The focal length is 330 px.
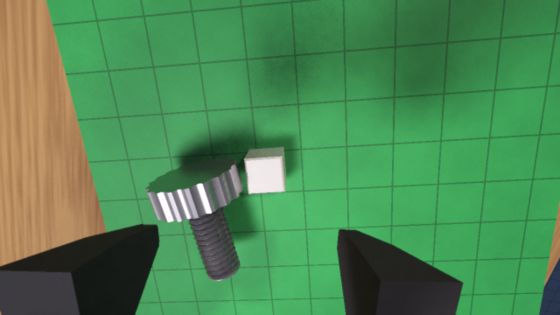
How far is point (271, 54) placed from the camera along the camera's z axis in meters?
0.178

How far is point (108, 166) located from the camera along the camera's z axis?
204 mm

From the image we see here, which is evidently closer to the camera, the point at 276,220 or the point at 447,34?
the point at 447,34

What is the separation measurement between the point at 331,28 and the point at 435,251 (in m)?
0.148

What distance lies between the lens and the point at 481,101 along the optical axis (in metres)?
0.179

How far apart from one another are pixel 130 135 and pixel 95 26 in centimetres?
6.1

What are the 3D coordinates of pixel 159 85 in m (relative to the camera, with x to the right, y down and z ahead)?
(-0.068, -0.041, 0.187)

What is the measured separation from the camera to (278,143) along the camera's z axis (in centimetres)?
19.3

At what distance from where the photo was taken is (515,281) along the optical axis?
210mm

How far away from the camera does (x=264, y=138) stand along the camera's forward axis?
19.2 centimetres

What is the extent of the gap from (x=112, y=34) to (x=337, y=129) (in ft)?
0.438

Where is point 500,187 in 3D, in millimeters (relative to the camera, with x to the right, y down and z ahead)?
(128, 17, 193)

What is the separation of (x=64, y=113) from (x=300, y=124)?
139mm

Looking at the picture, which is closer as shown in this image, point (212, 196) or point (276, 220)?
point (212, 196)

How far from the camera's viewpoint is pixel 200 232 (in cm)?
17.7

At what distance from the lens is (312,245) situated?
211mm

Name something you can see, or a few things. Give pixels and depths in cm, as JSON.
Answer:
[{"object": "cube", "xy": [265, 170], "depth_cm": 17.7}, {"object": "bolt", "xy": [198, 199], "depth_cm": 15.6}]
